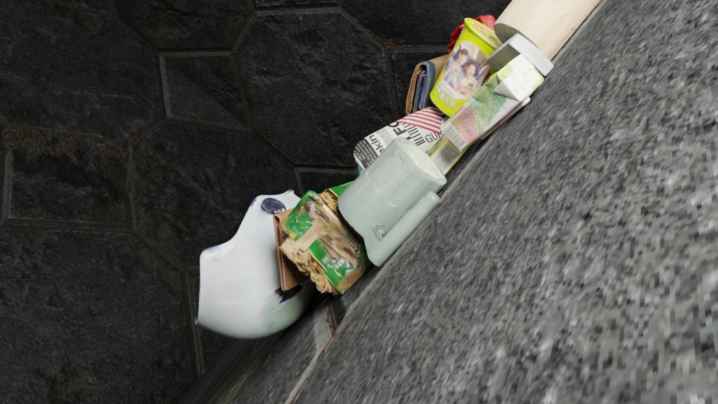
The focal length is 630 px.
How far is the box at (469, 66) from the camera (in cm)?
105.6
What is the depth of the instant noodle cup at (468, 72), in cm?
88.9
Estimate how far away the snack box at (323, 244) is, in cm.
80.4
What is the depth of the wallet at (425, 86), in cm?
96.0
